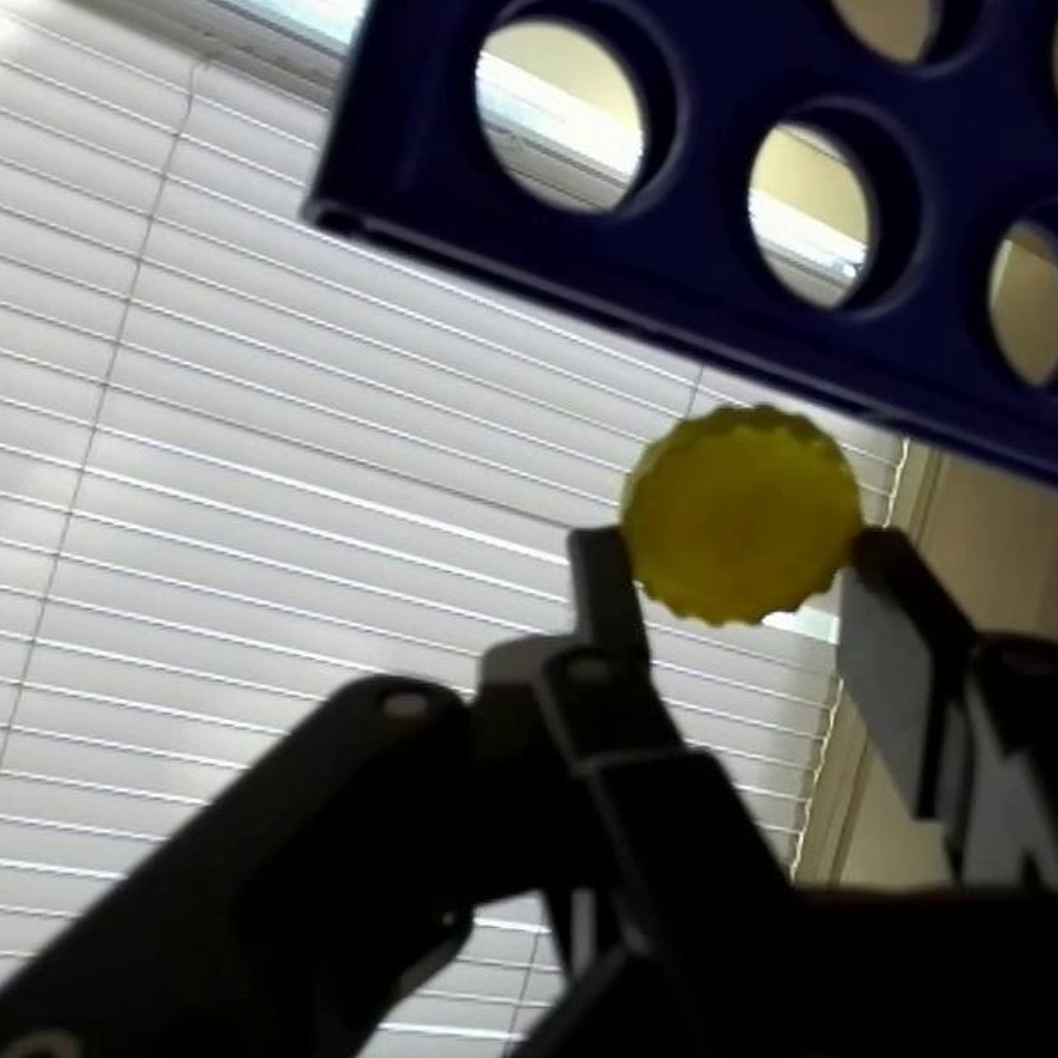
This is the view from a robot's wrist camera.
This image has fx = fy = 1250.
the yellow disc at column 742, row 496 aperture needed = 0.030 meters.
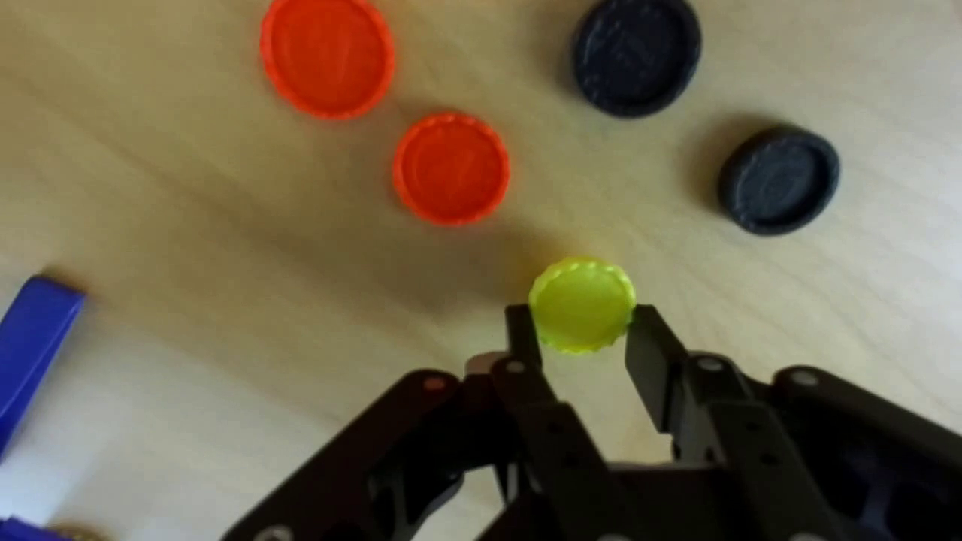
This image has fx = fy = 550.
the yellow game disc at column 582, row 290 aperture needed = 0.030 meters.
